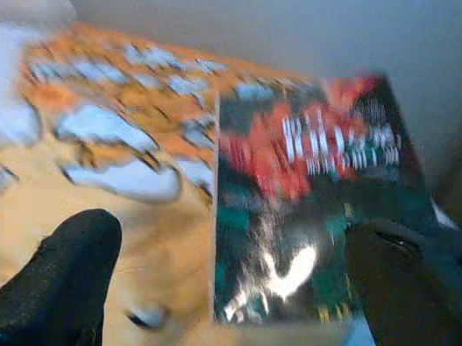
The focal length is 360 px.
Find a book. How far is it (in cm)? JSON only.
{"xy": [316, 155], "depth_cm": 24.8}
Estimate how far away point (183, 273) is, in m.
0.343
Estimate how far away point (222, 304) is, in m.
0.205
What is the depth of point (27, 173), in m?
0.379
